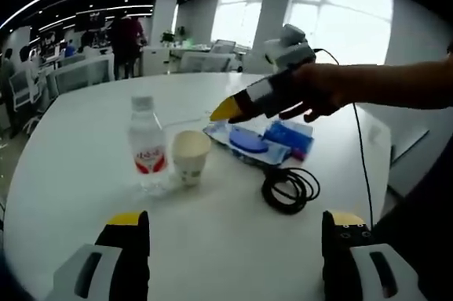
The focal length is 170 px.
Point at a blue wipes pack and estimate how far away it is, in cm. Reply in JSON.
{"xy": [246, 143], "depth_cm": 41.2}
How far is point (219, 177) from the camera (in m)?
0.33
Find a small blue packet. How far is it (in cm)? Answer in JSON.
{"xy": [289, 138], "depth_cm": 45.7}
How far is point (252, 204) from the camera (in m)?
0.29
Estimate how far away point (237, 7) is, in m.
3.39
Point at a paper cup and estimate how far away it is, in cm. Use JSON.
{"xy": [189, 156], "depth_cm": 25.1}
